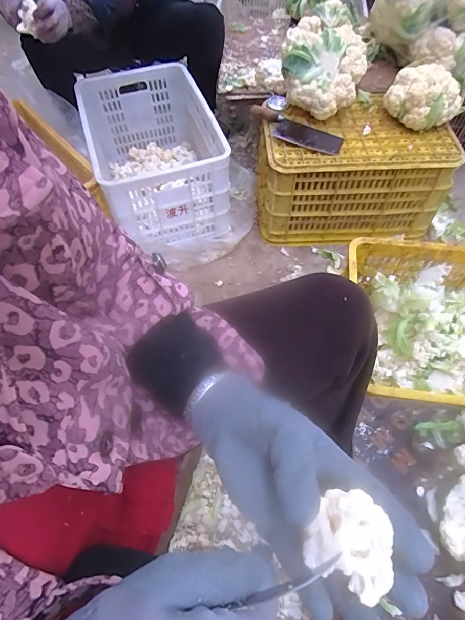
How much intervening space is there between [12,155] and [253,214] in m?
1.071

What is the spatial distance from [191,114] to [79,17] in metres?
0.391

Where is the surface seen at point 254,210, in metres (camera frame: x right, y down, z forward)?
(0.074, -0.332, 1.230)

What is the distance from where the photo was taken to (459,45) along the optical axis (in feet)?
3.332

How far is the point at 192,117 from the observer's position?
49.01 inches

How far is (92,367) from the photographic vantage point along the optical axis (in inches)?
9.84

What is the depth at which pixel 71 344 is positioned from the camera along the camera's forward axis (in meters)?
0.235

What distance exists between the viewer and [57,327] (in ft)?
0.744

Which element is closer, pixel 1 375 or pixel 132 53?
pixel 1 375

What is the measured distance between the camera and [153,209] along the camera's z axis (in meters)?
1.044

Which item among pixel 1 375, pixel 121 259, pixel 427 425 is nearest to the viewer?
pixel 1 375

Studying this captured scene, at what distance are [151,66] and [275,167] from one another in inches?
25.00

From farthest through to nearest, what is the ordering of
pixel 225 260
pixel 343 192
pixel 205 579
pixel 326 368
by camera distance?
1. pixel 225 260
2. pixel 343 192
3. pixel 326 368
4. pixel 205 579

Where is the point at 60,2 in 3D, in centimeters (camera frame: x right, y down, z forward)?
(-43.2, -77.1, 92.5)

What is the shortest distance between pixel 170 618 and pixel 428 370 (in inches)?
31.77

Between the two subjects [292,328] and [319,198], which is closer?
[292,328]

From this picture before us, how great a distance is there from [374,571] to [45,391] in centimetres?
23.0

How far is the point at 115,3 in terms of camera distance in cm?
105.9

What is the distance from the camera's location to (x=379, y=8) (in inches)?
42.52

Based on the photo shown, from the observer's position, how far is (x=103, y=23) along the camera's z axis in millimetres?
1065

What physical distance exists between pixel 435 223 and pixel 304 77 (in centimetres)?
61.9

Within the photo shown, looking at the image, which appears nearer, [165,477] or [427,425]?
[165,477]

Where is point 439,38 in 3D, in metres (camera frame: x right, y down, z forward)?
(0.580, -0.760, 1.033)
